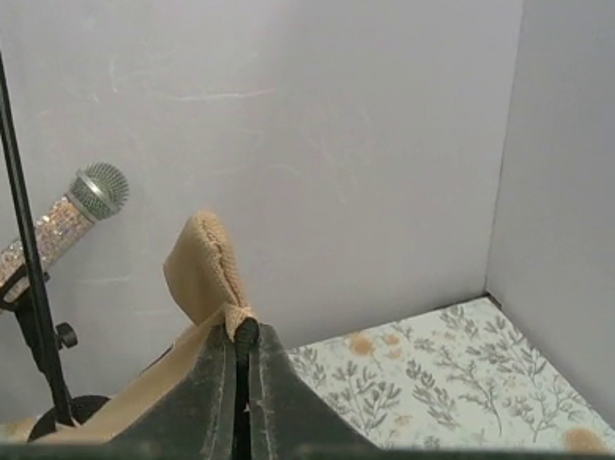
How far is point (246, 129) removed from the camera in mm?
628

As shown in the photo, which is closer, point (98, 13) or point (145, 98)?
point (98, 13)

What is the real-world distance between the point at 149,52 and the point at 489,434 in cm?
50.6

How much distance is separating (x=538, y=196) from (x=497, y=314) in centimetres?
17.3

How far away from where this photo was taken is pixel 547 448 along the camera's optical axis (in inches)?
24.82

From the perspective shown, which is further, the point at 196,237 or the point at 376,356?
the point at 376,356

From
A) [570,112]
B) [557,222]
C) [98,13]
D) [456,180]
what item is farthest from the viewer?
[456,180]

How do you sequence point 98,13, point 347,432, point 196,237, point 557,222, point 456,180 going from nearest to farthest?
point 347,432, point 196,237, point 98,13, point 557,222, point 456,180

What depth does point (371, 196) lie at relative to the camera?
71.8cm

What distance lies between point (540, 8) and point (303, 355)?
454 millimetres

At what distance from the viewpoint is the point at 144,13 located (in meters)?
0.542

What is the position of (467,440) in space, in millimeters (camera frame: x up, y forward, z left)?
(-216, 640, -163)

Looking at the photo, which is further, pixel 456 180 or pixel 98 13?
pixel 456 180

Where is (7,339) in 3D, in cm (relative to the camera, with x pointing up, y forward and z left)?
(-12.2, 65.7, 33.5)

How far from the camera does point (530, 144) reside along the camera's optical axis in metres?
0.701

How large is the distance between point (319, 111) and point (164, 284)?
25.5 cm

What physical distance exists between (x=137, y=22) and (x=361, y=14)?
0.695 feet

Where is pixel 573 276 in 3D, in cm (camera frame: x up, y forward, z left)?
(-5.0, 68.4, -28.2)

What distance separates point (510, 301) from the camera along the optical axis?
80.5 centimetres

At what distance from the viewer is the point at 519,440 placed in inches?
25.13

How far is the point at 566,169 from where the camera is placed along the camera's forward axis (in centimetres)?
65.9

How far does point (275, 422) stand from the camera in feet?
0.280

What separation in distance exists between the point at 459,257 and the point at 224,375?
73.6 cm
